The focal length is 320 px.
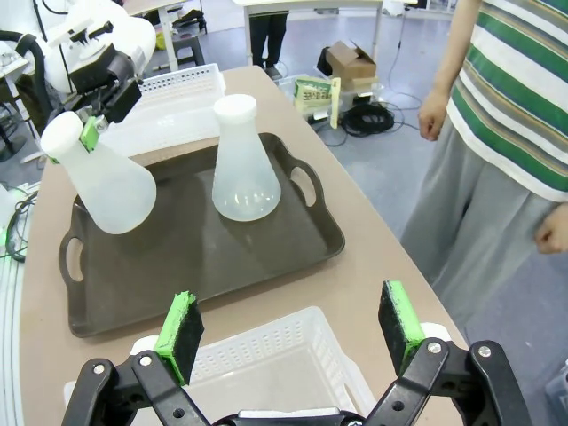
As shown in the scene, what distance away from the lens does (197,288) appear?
0.401 meters

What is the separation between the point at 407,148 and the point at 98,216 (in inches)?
77.61

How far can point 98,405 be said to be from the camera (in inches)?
2.72

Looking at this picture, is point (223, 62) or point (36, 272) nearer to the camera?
point (36, 272)

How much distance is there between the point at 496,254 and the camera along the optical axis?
23.10 inches

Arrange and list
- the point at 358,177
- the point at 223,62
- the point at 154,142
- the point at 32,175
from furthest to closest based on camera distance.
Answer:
the point at 223,62
the point at 32,175
the point at 358,177
the point at 154,142

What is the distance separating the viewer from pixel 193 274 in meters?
0.415

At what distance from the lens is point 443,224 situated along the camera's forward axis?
725 millimetres

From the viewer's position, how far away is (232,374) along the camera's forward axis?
0.331 m

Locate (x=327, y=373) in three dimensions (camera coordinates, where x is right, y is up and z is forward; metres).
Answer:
(0.047, -0.169, 0.324)

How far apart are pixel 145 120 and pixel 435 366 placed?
0.698m

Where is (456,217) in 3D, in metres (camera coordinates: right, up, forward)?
(0.407, 0.005, 0.686)

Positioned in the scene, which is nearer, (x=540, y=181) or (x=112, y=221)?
(x=112, y=221)

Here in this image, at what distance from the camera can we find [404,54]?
303.0cm

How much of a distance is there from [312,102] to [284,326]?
184.2 cm

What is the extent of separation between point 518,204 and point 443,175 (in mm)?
200

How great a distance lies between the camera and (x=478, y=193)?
0.574 meters

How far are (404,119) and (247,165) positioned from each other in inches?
83.91

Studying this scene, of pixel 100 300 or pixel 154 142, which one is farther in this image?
pixel 154 142

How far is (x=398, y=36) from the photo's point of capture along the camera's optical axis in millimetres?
3441

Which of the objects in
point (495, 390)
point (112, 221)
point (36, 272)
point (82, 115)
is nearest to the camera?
point (495, 390)

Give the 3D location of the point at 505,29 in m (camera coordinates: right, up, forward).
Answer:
(0.348, 0.300, 0.352)

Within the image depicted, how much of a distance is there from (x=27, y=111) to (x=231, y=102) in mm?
2488
